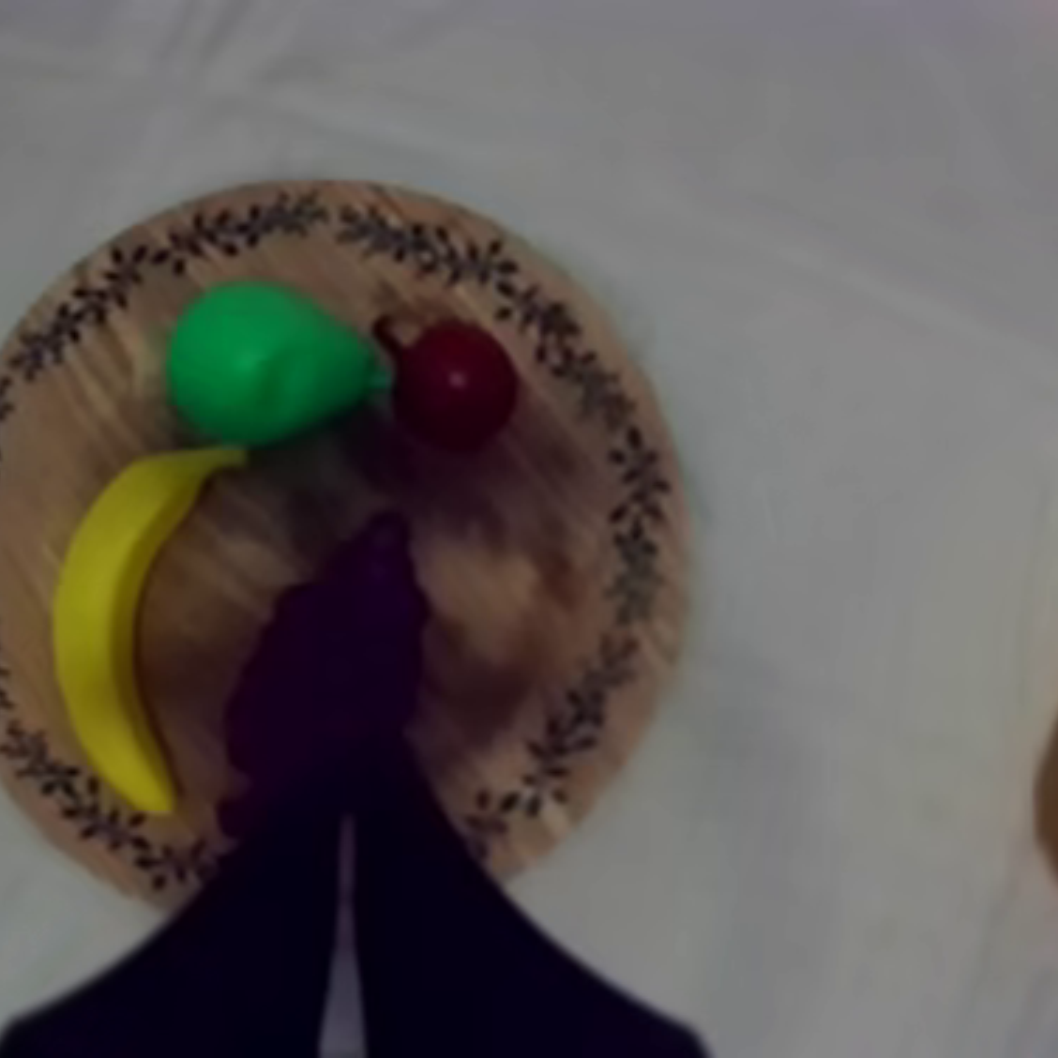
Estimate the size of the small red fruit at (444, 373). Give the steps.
Physical size ≈ 4.5 cm
Edge pixels: (442, 445), (447, 321)
Apparent size = sqrt((447 - 442)^2 + (445 - 321)^2) = 124 px
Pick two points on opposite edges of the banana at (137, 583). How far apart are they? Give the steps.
Physical size ≈ 12.5 cm
Edge pixels: (98, 773), (165, 453)
Apparent size = sqrt((165 - 98)^2 + (773 - 453)^2) = 327 px
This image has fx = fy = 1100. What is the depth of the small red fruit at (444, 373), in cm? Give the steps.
Depth = focal length * physical size / apparent size = 1100 * 4.5 / 124 = 39.9 cm
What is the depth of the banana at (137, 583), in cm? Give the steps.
Depth = focal length * physical size / apparent size = 1100 * 12.5 / 327 = 42.0 cm
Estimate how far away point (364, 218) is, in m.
0.433
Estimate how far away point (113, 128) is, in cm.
46.2
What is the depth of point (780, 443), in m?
0.421
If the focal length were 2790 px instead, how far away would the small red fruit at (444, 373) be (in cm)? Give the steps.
Depth = focal length * physical size / apparent size = 2790 * 4.5 / 124 = 101.2 cm
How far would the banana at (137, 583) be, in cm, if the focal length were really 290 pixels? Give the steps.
Depth = focal length * physical size / apparent size = 290 * 12.5 / 327 = 11.1 cm
